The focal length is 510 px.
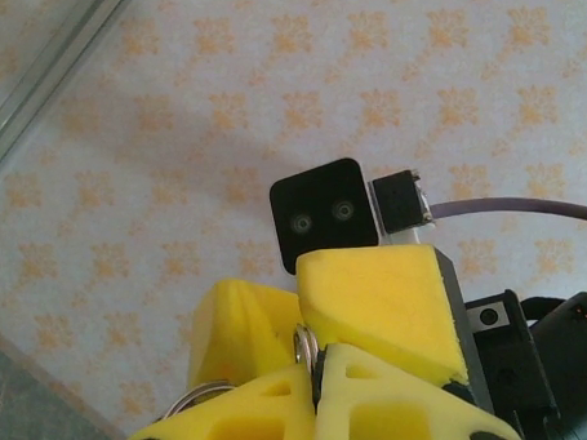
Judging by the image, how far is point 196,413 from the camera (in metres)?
0.076

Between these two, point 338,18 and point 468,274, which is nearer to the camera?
point 338,18

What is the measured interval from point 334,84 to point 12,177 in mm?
430

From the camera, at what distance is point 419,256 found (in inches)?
4.69

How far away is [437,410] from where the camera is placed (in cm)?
7.2

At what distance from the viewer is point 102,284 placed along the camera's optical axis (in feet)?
2.211

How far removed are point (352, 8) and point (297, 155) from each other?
19.1 centimetres

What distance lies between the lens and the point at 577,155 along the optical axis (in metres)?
0.602

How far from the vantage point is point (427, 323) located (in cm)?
10.9

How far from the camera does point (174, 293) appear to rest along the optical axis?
0.668m

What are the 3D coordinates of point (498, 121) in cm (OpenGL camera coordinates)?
(25.1, 12.0, -60.4)

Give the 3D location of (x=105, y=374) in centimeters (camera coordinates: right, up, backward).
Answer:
(-24.9, -20.4, -69.3)

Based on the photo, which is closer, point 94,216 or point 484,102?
point 484,102

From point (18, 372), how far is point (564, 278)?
684 mm

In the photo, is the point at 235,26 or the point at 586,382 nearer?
the point at 586,382

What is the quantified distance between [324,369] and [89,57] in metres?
0.641

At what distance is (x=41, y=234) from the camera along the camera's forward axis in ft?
2.196

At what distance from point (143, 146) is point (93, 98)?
8.6 cm

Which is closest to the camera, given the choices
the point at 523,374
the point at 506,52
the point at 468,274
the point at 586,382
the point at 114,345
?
the point at 523,374

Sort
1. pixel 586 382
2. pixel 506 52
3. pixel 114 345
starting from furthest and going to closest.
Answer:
pixel 114 345, pixel 506 52, pixel 586 382

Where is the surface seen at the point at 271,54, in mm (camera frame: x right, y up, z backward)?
(-27, 203, -612)

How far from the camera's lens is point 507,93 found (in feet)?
1.959

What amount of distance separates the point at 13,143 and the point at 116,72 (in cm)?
15.7
